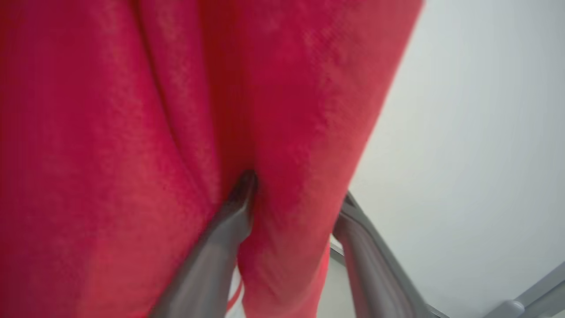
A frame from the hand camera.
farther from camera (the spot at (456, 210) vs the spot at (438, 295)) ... the spot at (438, 295)
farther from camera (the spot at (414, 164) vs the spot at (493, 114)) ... the spot at (414, 164)
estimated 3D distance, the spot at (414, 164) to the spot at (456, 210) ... 126 mm
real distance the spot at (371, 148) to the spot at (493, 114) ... 223 mm
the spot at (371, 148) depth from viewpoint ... 506 mm
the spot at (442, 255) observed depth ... 483 mm
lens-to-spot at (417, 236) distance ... 501 mm
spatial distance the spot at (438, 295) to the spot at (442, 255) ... 123 mm
